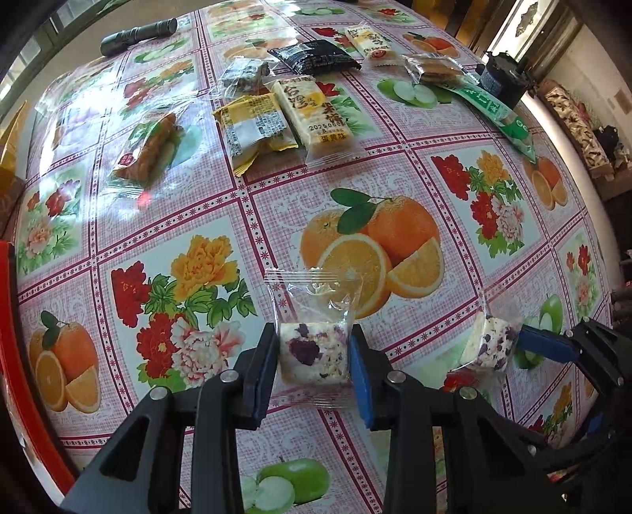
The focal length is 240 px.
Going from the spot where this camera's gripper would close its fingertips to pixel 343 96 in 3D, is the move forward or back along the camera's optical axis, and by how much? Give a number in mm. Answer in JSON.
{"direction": "forward", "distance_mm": 27}

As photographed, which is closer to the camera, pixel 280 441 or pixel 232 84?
pixel 280 441

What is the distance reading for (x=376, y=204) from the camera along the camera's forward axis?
5.40 inches

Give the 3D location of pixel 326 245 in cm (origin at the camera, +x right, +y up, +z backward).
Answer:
(0.7, 1.2, -13.1)

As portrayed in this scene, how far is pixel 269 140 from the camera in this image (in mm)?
128

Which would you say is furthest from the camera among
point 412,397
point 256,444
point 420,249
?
point 420,249

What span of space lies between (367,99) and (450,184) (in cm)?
9.4

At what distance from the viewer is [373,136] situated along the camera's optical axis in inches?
5.85

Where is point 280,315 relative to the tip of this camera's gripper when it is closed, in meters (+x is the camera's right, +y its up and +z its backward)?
(-0.016, 0.011, 0.009)

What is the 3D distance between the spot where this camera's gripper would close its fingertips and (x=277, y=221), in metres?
0.063

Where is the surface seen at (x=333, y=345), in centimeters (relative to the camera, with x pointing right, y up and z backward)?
(1.0, -3.7, -11.2)

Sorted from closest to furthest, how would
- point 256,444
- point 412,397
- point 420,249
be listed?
point 412,397
point 256,444
point 420,249

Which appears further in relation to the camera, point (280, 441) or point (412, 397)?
point (280, 441)

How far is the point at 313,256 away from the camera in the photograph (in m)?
0.129

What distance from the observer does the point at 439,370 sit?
0.388 feet

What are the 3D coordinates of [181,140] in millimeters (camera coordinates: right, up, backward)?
(-95, 92, -140)

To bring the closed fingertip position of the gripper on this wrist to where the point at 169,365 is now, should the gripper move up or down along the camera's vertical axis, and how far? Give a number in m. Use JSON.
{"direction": "down", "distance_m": 0.020}

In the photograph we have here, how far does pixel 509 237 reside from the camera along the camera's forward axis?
0.139 meters

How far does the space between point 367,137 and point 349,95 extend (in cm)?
4.9

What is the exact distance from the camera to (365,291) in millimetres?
127

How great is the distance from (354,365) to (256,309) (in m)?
0.056

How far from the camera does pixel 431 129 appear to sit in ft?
0.509

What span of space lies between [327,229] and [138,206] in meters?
0.125

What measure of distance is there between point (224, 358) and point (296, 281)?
5.6 cm

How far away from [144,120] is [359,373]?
0.218 m

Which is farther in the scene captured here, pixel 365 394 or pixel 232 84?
pixel 232 84

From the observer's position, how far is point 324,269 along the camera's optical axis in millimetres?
128
